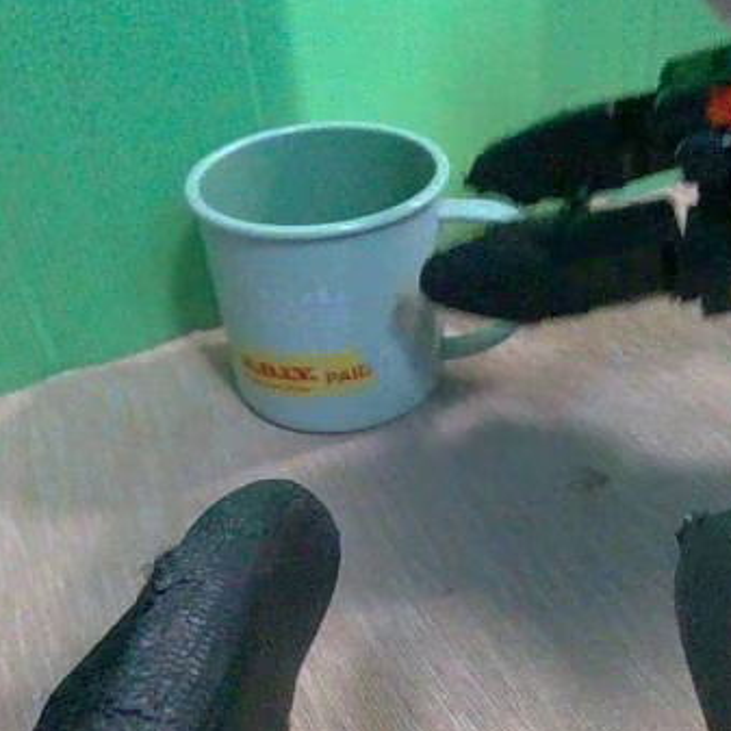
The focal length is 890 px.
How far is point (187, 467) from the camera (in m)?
0.307
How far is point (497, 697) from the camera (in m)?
0.231
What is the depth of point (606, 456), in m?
0.297
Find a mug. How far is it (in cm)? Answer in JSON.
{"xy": [343, 337], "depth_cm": 29.0}
